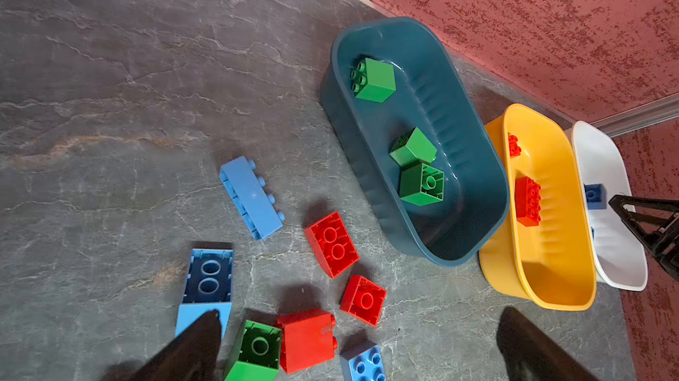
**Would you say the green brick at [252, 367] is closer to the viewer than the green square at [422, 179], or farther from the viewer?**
closer

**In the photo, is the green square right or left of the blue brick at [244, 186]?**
right

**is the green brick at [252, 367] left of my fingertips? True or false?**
true

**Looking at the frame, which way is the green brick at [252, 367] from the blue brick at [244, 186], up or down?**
down

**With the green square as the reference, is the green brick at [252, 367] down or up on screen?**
down

